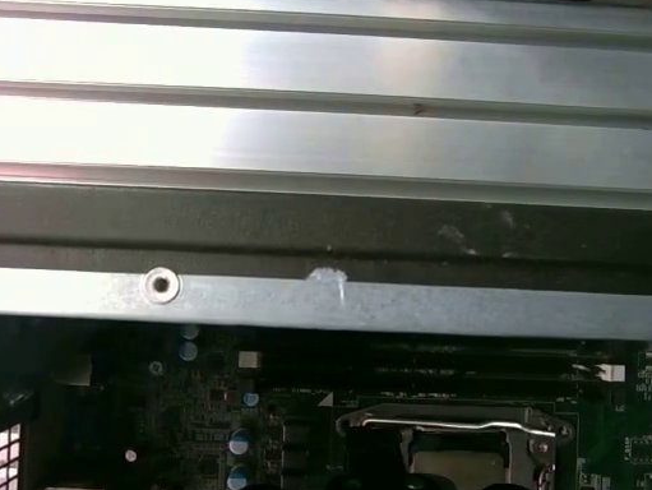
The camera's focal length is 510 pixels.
- the spot at pixel (468, 237) range from camera: 69mm
- distance between the spot at pixel (471, 393) and the spot at pixel (291, 430): 78mm
- the spot at pixel (328, 137) depth: 247mm
- line length the spot at pixel (112, 263) to the spot at pixel (240, 10): 217mm
- nearest to cam (the spot at pixel (112, 263)|the spot at pixel (471, 393)): The spot at pixel (112, 263)
- camera depth of the spot at pixel (291, 430): 210mm
- 3D distance between the spot at pixel (468, 237) and the spot at pixel (328, 137): 186mm
